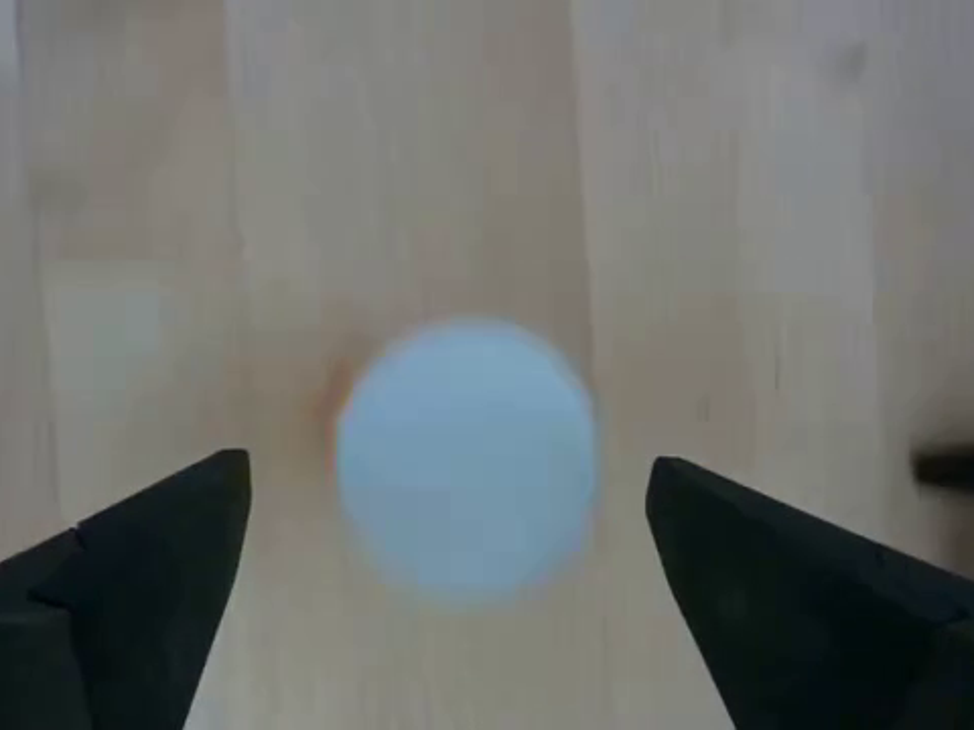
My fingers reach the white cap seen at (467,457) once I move 0.1 inches right, 0.2 inches up and 0.0 inches back.
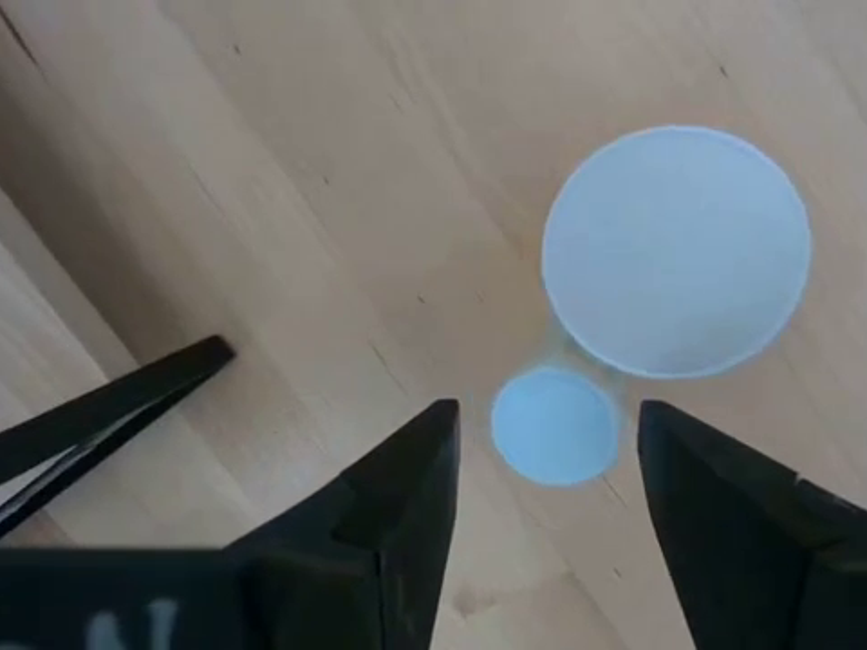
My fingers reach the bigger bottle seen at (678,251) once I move 0.8 inches right, 1.2 inches up and 0.1 inches forward.
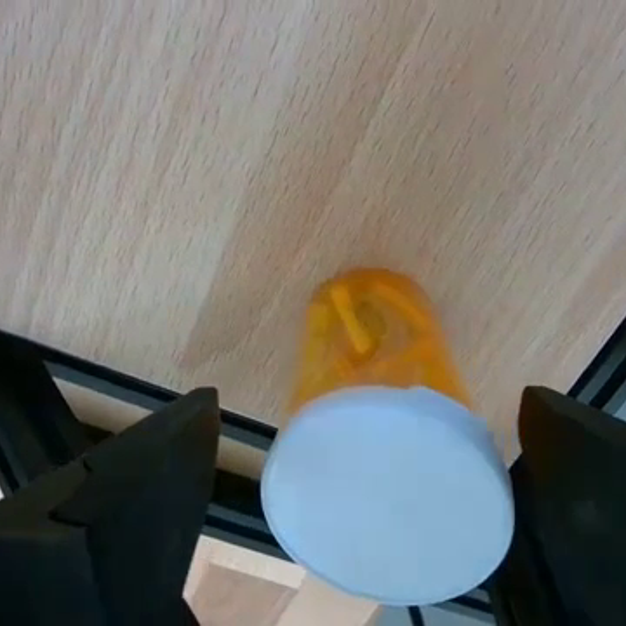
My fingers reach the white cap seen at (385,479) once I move 0.1 inches right, 0.1 inches down and 0.6 inches back.
